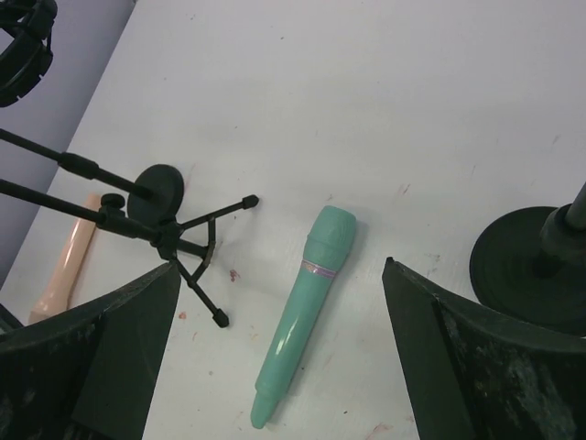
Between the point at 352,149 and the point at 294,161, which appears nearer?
the point at 352,149

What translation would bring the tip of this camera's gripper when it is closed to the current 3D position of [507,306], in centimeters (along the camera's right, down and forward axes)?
(18.1, 5.0, 14.4)

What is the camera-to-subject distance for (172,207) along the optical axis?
52.5 centimetres

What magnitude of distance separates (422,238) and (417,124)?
12.9 cm

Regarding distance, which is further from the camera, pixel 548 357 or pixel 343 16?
pixel 343 16

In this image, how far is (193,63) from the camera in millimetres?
621

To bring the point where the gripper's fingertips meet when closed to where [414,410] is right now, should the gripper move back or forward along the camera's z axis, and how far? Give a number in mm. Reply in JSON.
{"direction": "back", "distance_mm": 35}

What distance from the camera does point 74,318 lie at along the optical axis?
0.288 feet

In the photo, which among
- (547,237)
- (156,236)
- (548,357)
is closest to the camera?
(548,357)

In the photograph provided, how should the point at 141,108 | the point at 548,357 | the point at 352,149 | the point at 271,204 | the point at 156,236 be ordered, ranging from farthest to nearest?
the point at 141,108, the point at 271,204, the point at 352,149, the point at 156,236, the point at 548,357

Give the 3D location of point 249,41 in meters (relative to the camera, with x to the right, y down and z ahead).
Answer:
(-0.073, -0.285, 0.566)

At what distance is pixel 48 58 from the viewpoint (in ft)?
0.693

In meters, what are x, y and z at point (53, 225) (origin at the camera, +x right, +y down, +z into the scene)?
(-0.467, 0.008, 0.686)

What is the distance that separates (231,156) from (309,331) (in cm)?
27.6

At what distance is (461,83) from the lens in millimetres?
380

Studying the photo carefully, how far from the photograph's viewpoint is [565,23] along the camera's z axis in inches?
13.70

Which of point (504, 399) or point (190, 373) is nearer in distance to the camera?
point (504, 399)

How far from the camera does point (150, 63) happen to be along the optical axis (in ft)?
2.251

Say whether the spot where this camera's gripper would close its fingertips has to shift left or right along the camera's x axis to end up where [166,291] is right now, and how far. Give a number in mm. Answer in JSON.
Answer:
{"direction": "left", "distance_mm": 42}

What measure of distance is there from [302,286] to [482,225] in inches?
7.09

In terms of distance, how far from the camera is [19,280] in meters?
0.688

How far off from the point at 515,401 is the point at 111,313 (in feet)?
0.304

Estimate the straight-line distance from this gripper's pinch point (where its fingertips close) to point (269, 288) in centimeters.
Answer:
27.9

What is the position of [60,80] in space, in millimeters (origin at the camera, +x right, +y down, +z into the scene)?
(-499, -301, 755)

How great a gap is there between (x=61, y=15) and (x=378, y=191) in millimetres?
774

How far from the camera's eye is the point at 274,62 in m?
0.526

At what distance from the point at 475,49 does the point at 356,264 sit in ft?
0.868
